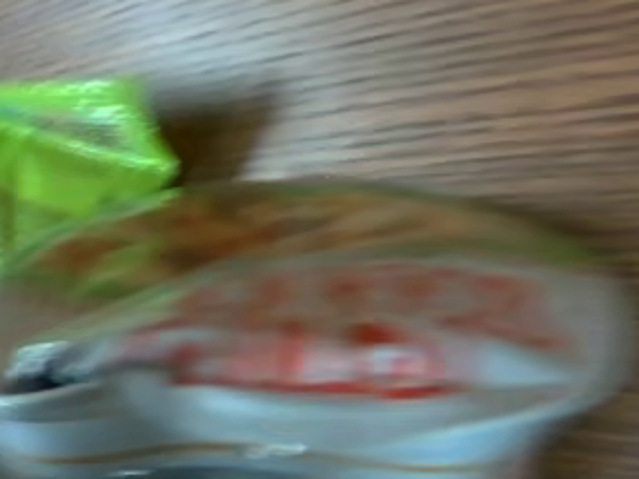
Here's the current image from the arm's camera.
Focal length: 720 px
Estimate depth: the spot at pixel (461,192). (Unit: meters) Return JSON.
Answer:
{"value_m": 0.149}
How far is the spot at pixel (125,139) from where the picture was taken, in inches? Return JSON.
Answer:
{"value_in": 6.1}
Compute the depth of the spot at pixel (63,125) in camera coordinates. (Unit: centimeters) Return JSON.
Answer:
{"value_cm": 16.2}
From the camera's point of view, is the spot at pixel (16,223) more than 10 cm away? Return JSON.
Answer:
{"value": true}
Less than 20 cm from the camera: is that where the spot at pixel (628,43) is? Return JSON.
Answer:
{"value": true}
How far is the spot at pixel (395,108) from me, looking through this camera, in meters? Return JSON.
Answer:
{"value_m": 0.152}
